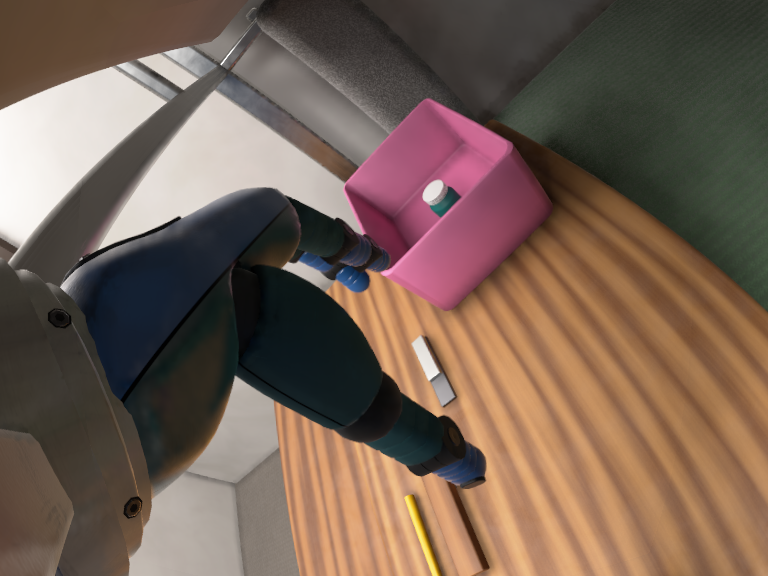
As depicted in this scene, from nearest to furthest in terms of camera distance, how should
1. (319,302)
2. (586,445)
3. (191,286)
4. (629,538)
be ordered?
(191,286) < (319,302) < (629,538) < (586,445)

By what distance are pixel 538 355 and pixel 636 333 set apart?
145 mm

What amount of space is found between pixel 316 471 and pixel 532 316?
1.863 ft

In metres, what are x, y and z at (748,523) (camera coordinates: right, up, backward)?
(0.377, -0.244, -0.226)

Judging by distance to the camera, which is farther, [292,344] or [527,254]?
[527,254]

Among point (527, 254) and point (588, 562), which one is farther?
point (527, 254)

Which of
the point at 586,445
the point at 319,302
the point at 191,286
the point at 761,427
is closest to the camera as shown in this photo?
the point at 191,286

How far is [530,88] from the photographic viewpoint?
1.04 meters

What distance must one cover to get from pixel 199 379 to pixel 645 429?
480 mm

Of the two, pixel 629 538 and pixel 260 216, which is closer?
pixel 260 216

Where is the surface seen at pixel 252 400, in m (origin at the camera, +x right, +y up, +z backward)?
(-0.661, -0.565, -1.843)

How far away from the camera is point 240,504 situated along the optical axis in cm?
218.3

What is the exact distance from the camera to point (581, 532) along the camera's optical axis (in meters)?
0.36

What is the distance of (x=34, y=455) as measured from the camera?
0.082 ft

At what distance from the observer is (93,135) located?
3.058ft

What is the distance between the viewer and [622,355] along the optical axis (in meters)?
0.43

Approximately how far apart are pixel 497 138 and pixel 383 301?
421mm

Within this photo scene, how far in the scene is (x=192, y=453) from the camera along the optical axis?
2.44 inches

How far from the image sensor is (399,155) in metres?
0.84

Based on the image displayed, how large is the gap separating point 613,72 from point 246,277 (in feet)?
3.73

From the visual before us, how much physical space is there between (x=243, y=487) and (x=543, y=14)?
2961 mm

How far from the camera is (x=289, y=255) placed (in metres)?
0.12

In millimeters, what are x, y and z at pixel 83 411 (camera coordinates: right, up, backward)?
(-40, -17, -40)
